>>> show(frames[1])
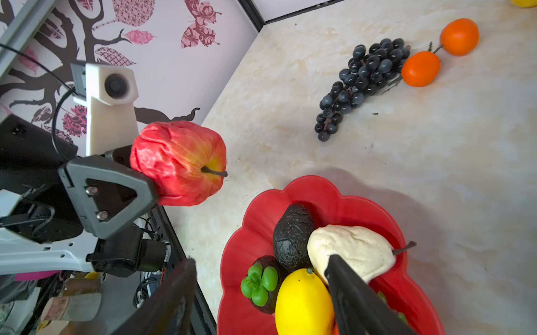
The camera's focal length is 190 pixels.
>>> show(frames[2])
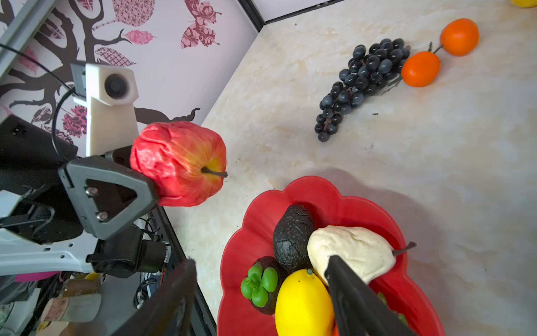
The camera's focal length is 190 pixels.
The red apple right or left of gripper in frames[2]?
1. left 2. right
1
